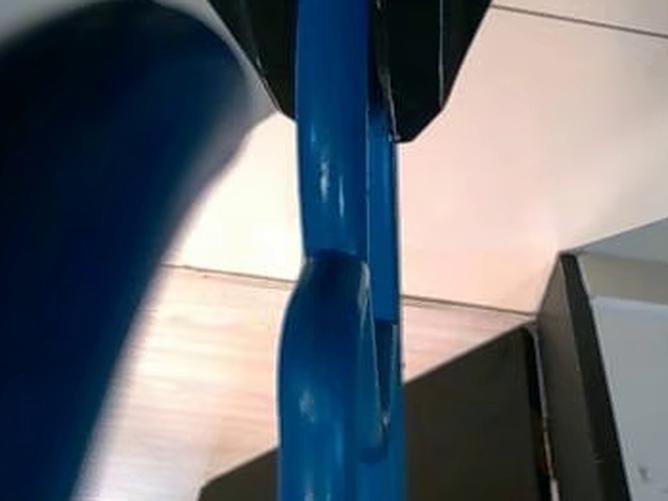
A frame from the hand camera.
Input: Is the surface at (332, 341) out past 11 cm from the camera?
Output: no
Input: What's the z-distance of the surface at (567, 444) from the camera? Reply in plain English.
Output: The camera is 99.2 cm from the surface at (567, 444).
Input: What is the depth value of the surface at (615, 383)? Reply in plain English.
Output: The camera is 96.9 cm from the surface at (615, 383).
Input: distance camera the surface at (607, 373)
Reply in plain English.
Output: Its depth is about 97.9 cm.
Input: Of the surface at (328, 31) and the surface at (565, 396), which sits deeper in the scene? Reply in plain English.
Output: The surface at (565, 396) sits farther back.
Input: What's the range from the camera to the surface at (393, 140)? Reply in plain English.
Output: Roughly 9.9 cm from the viewpoint.
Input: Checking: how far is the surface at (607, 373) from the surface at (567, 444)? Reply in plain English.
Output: Straight line: 10.7 cm.
